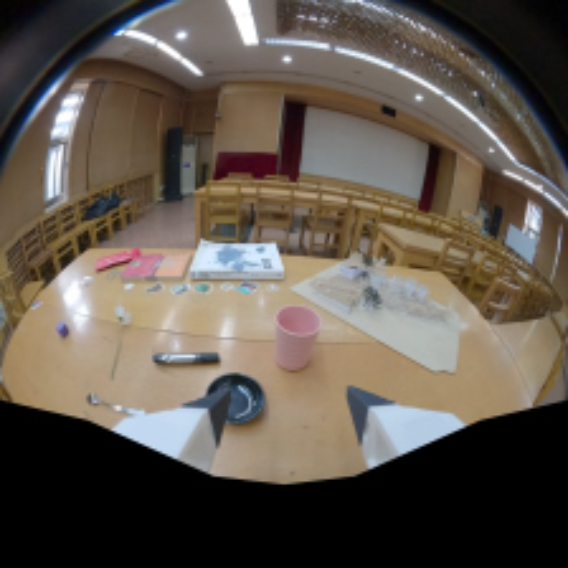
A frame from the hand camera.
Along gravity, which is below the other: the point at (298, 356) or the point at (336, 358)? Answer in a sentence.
The one that's lower is the point at (336, 358).
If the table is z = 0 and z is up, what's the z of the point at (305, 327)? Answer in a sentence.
The point at (305, 327) is 0.060 meters above the table.
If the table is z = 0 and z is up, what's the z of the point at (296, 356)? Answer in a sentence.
Measured up from the table, the point at (296, 356) is at 0.048 meters.
